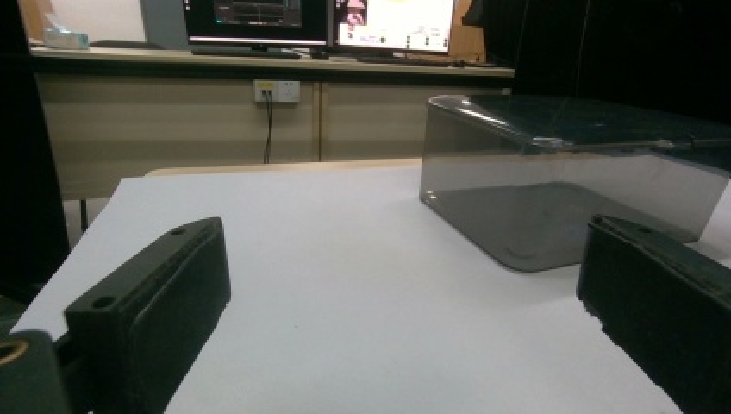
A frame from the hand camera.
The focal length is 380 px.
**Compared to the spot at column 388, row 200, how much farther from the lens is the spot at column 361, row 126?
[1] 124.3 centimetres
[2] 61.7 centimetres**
1

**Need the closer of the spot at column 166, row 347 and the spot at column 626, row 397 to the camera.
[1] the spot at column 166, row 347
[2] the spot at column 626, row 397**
1

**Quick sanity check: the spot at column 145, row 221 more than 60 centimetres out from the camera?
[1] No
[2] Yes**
1

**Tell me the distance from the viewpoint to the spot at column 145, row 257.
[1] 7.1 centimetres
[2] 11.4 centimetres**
1

